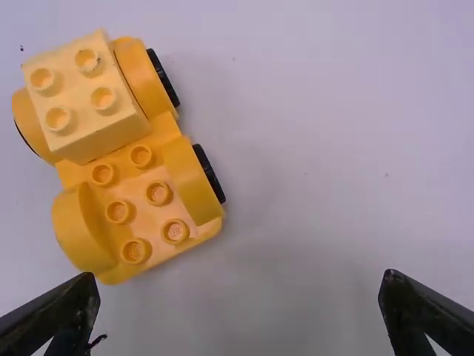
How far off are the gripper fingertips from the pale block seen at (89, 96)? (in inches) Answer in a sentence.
The Euclidean distance from the gripper fingertips to the pale block seen at (89, 96) is 3.2 inches.
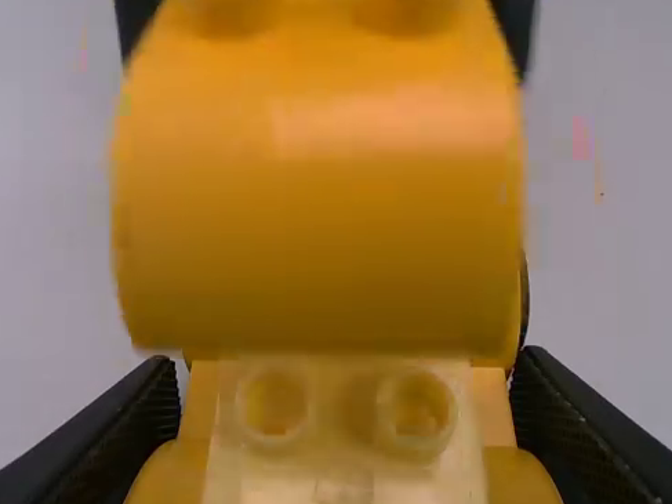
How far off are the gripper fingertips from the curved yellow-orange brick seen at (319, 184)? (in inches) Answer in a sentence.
The Euclidean distance from the gripper fingertips to the curved yellow-orange brick seen at (319, 184) is 2.5 inches.
